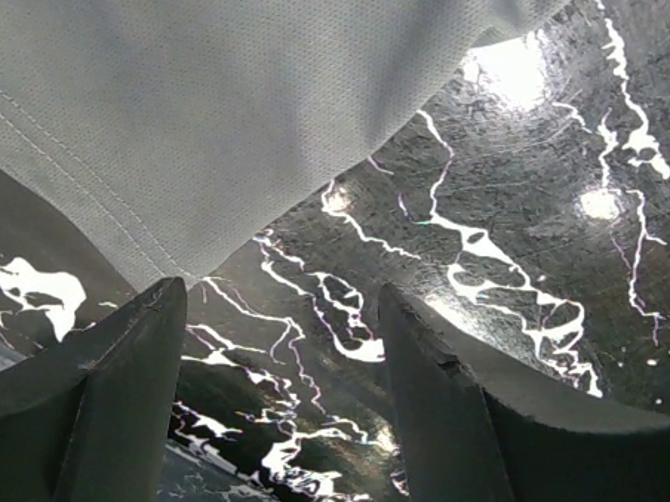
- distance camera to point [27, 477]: 6.0 centimetres
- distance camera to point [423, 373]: 10.4 centimetres
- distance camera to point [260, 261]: 22.0 centimetres
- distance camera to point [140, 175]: 19.3 centimetres
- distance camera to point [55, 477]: 6.8 centimetres
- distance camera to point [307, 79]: 18.3 centimetres
